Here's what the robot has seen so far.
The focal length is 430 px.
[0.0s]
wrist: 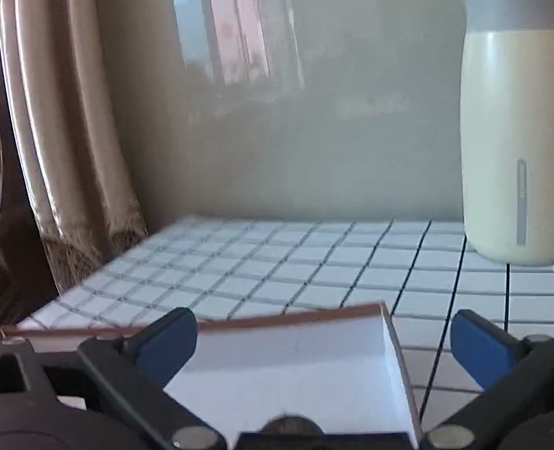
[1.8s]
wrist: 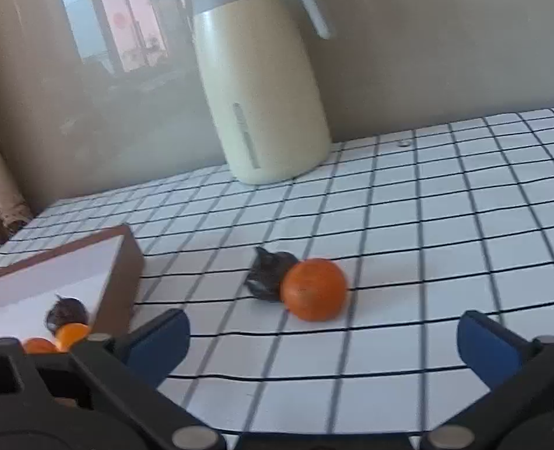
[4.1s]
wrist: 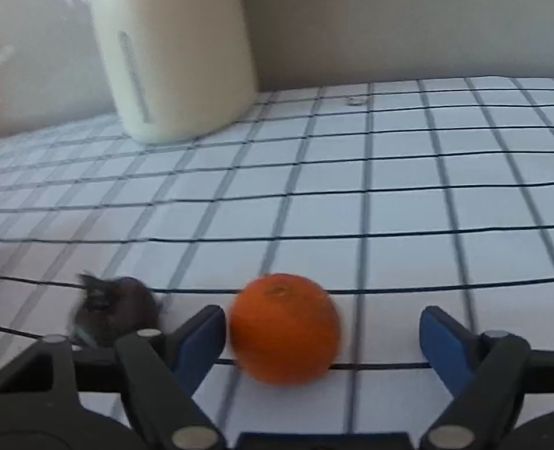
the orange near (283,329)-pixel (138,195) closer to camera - The orange near (283,329)
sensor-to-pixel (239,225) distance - 9.8 inches
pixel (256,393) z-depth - 6.2 inches
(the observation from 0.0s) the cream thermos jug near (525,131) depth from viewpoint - 12.4 inches
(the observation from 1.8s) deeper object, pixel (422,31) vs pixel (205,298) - Pixel (422,31)
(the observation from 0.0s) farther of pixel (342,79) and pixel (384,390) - Pixel (342,79)
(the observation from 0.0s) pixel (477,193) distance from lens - 14.7 inches
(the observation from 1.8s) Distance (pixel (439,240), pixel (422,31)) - 12.3 inches
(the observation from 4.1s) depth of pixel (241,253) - 9.0 inches
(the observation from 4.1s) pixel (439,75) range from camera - 15.6 inches
